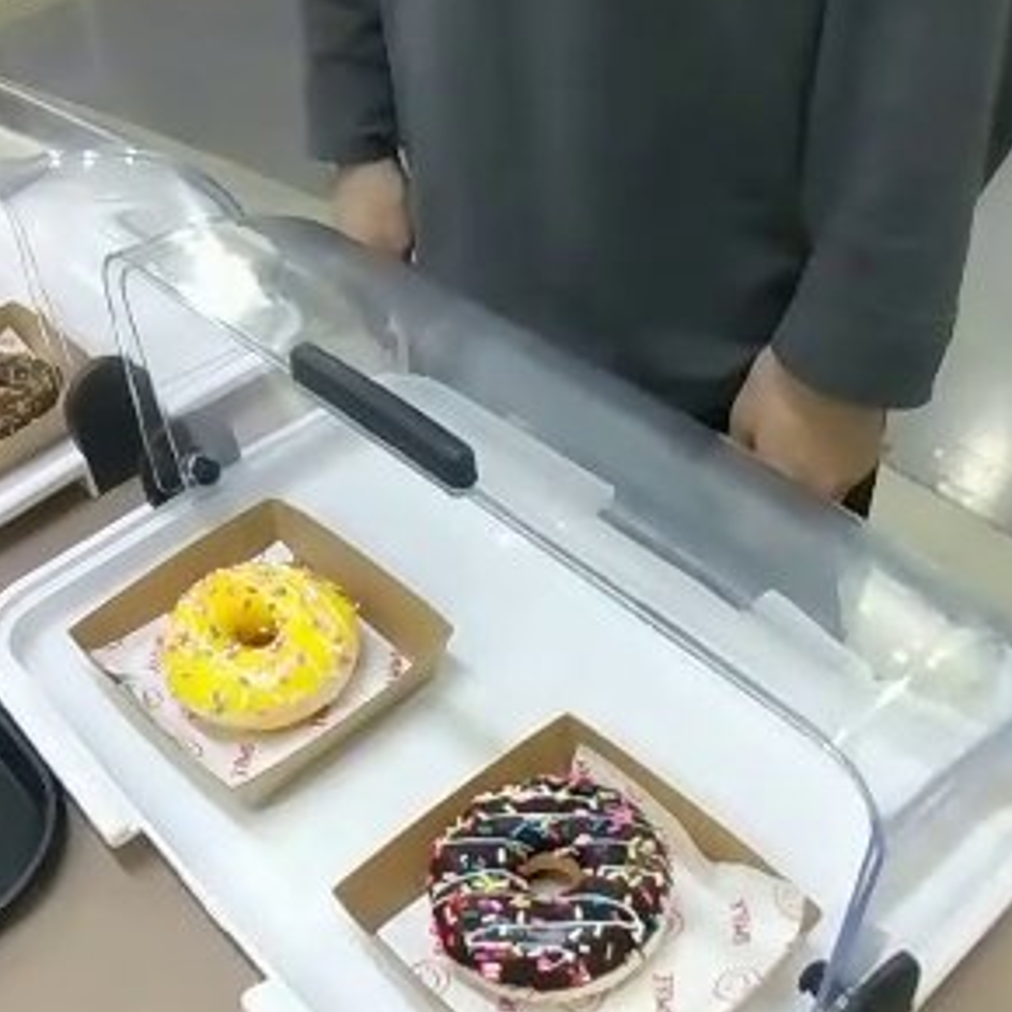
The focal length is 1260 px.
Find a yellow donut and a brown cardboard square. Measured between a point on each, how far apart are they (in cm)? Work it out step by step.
Yellow donut: at (263, 643), depth ≈ 60.0 cm
Brown cardboard square: at (385, 601), depth ≈ 59.2 cm
Offset in the image plane ≈ 6.2 cm
Depth offset = 60.0 - 59.2 = 0.8 cm
Total distance = √(offset in the image plane² + depth offset²) = √(6.2² + 0.8²) = 6.3 cm
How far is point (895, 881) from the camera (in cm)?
34.9
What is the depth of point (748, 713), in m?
0.559
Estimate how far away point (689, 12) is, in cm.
53.6
